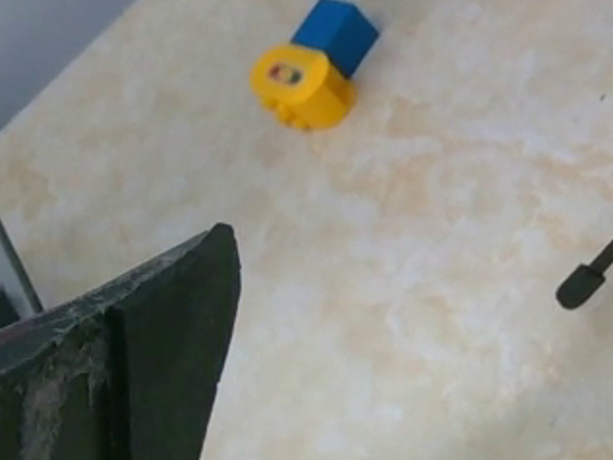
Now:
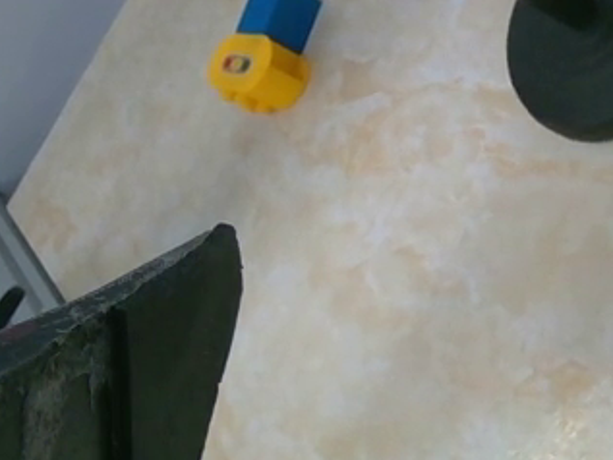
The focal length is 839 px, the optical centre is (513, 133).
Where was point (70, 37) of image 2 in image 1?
[84, 3]
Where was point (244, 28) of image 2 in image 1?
[301, 40]
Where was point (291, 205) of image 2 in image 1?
[312, 228]
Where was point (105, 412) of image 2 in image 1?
on the gripper
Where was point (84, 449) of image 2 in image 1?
on the gripper
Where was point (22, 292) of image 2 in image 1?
out of view
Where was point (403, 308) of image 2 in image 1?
[424, 357]
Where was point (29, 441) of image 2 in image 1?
on the gripper
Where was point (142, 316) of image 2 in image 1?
on the gripper
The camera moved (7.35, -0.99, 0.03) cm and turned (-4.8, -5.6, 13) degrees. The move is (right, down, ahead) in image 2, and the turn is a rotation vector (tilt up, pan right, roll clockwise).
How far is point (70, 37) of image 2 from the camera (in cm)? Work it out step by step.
Match in image 1: (84, 3)
Lens distortion: small
Without the rotation = (84, 3) rotated by (4.8, 5.6, -13) degrees = (153, 26)
Disparity in x = 153 - 70 = 83 px
Pixels from centre = 153 - 513 = -360 px
Depth = (focal length × move right - pixels from centre × move ahead) / disparity = (839 × 7.35 - (-360) × 0.03) / 83 = (6166.65 - (-10.8)) / 83 = 6177.45 / 83 = 74.4 cm
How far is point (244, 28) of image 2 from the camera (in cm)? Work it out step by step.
Match in image 1: (301, 40)
Lens distortion: small
Without the rotation = (301, 40) rotated by (4.8, 5.6, -13) degrees = (361, 12)
Disparity in x = 361 - 244 = 117 px
Pixels from centre = 361 - 513 = -152 px
Depth = (focal length × move right - pixels from centre × move ahead) / disparity = (839 × 7.35 - (-152) × 0.03) / 117 = (6166.65 - (-4.56)) / 117 = 6171.21 / 117 = 52.7 cm
